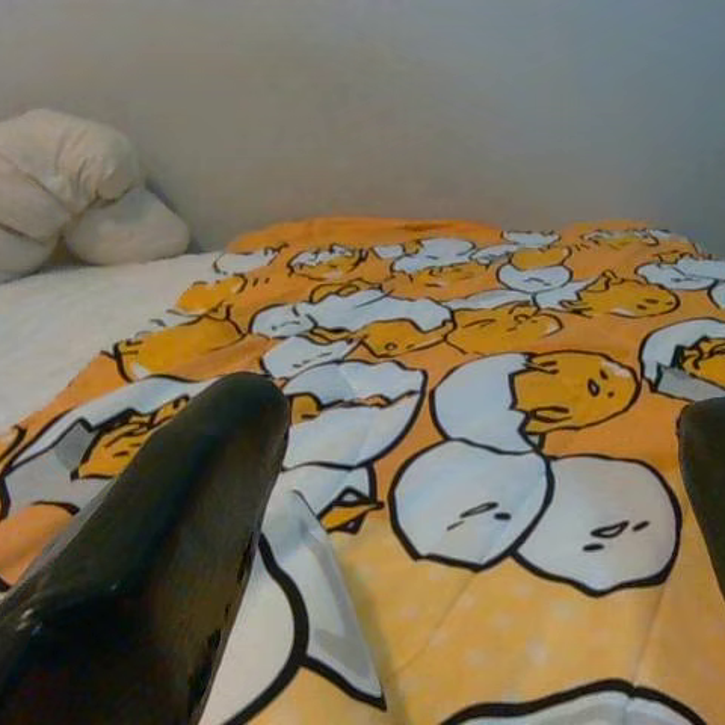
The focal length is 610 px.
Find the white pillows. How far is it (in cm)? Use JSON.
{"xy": [52, 195], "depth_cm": 100.6}
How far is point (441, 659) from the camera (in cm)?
27.0
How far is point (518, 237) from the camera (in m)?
1.092
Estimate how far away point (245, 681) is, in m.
0.204
